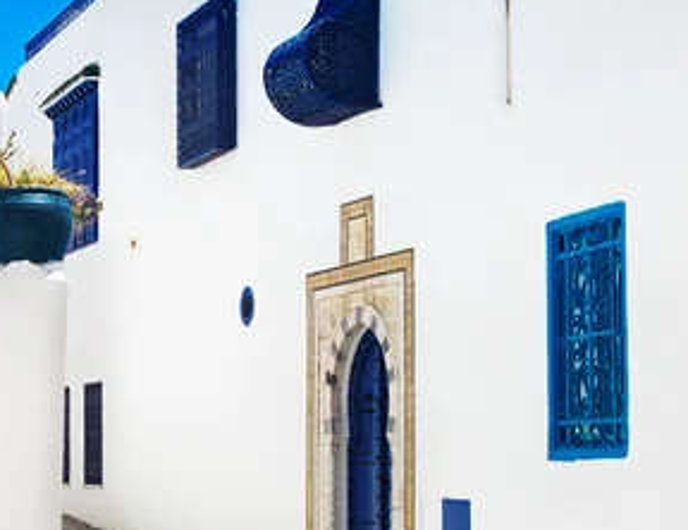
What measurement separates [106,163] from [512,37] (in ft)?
25.4

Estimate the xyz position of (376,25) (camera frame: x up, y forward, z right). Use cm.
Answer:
(146, 1046, 19)

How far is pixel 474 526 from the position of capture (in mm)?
9069

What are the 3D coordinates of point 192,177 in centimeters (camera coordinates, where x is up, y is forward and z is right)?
(70, 1368, -122)

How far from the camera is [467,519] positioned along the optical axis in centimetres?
915

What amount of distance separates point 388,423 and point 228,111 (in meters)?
3.37

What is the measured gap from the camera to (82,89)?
1658 cm

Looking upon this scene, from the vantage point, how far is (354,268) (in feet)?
34.8

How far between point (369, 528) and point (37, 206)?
207 inches

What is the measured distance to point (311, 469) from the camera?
11.2 metres

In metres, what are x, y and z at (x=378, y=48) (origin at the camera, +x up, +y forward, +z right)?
(1.31, 10.44, 0.21)

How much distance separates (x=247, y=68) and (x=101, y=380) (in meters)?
4.44

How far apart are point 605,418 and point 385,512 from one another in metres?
3.06

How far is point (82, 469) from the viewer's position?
16.5m

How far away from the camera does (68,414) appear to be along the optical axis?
55.9 feet

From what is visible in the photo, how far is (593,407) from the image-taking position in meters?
8.07

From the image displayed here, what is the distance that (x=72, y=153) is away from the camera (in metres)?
17.2
